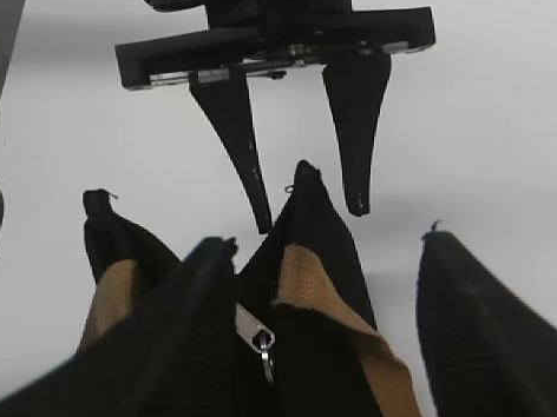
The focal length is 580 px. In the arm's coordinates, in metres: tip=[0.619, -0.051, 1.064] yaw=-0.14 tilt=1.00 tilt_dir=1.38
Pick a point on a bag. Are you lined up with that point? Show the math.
Bag: at (305, 185)
Where the gripper would land if lowered vertically: (298, 396)
Offset right in the picture ~ 0.001 m
Offset up in the picture ~ 0.087 m
Picture right, in the arm's axes = (cos(yaw), sin(yaw)) = (cos(-0.14), sin(-0.14)) = (0.990, -0.140)
Picture up, in the arm's axes = (-sin(yaw), cos(yaw)) = (0.140, 0.990)
Move = offset right * picture right + offset up * picture up = 0.001 * (0.990, -0.140) + 0.087 * (0.140, 0.990) = (0.013, 0.086) m
Goal = tip + move = (0.619, -0.051) + (0.013, 0.086) = (0.632, 0.035) m
Distance to move = sqrt(0.013**2 + 0.086**2) = 0.087 m
Lined up (within 0.02 m)? 0.087 >= 0.02, so no
